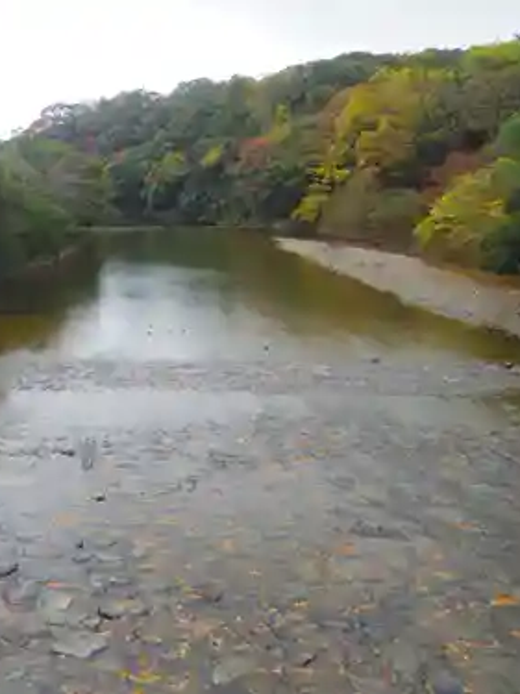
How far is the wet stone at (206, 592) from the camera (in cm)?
663.1
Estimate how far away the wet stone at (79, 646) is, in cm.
582.0
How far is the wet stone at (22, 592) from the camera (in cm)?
662.1
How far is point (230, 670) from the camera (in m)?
5.46
